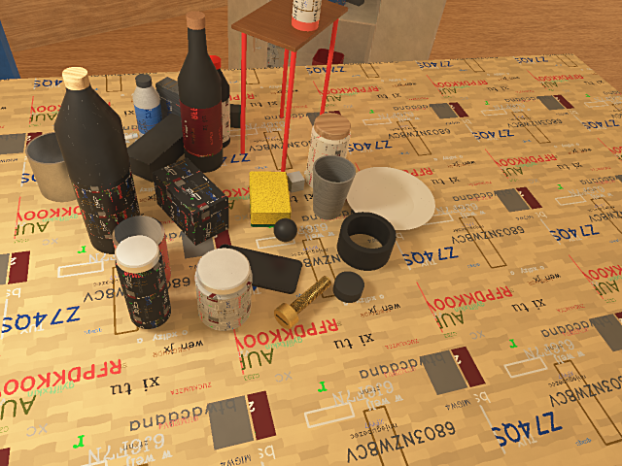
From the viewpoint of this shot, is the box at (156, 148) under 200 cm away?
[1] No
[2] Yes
2
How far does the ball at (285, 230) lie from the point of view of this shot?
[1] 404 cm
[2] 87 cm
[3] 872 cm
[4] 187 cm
2
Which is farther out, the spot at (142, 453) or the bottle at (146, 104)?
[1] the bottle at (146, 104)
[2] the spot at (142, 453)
1
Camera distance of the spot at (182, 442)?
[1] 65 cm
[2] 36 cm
1
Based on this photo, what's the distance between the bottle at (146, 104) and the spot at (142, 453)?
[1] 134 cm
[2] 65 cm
2
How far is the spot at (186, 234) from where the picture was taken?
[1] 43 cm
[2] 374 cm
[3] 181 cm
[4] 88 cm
4
